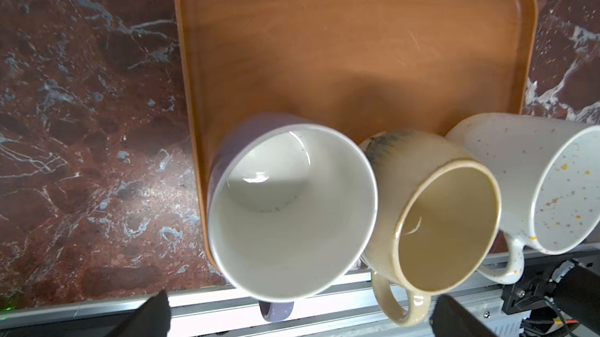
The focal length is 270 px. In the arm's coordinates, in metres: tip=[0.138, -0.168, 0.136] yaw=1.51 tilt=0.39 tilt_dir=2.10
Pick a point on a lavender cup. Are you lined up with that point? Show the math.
Lavender cup: at (291, 208)
Going straight down, the gripper lands at: (243, 186)
Offset right in the image ≈ 0.034 m
Offset up in the image ≈ -0.018 m
Image right, in the arm's axes = (cos(yaw), sin(yaw)) = (cos(1.51), sin(1.51)) = (0.061, 0.998)
Image up, in the arm's axes = (-sin(yaw), cos(yaw)) = (-0.998, 0.061)
Move = offset right × image right + offset up × image up = 0.034 × (0.061, 0.998) + (-0.018) × (-0.998, 0.061) = (0.020, 0.033) m
Goal = tip + move = (0.138, -0.168) + (0.020, 0.033) = (0.158, -0.135) m
Length of the move = √(0.020² + 0.033²) = 0.039 m
Lined up (within 0.02 m)? 0.039 ≥ 0.02, so no
